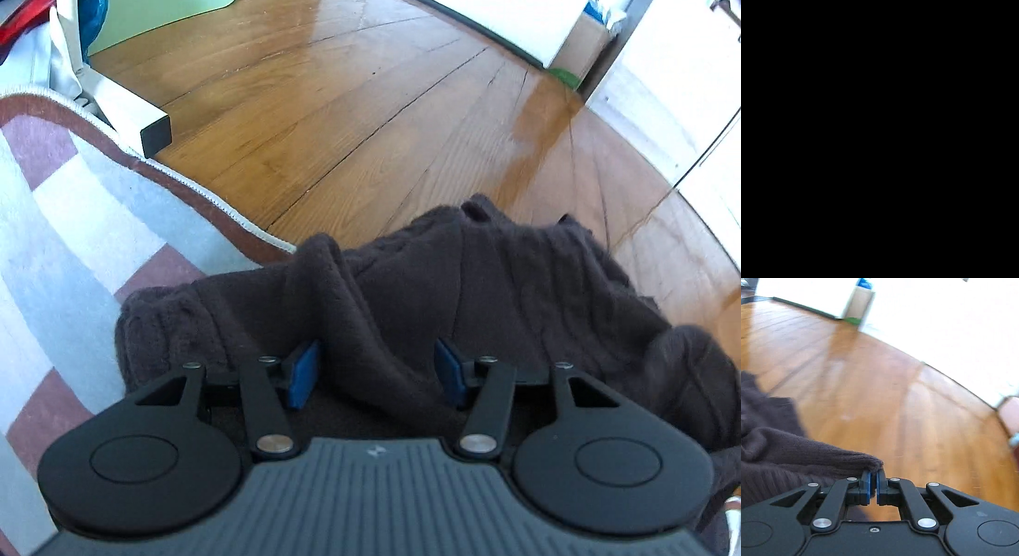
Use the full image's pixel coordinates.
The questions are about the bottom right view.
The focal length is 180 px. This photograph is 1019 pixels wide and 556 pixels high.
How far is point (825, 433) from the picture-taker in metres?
0.320

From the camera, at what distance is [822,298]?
3.030ft

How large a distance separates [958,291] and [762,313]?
3.710ft

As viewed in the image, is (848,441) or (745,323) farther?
(745,323)

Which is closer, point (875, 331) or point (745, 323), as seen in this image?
point (745, 323)

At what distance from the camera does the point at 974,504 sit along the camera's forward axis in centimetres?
6.7

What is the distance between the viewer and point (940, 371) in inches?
41.75

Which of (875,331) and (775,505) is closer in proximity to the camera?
(775,505)

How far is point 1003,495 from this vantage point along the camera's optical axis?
1.408 feet

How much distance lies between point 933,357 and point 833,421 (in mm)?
955

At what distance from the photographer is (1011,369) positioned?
39.72 inches

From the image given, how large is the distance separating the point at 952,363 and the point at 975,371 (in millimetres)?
183

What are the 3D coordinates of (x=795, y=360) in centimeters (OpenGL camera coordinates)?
(-24.1, 16.9, -45.3)

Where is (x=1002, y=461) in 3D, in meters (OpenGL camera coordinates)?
(0.510, -0.171, -0.588)

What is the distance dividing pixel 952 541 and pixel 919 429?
0.431 metres

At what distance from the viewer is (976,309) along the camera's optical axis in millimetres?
850

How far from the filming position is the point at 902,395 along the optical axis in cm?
56.6

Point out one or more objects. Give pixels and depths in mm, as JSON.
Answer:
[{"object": "wooden floor", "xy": [877, 399], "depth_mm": 479}]
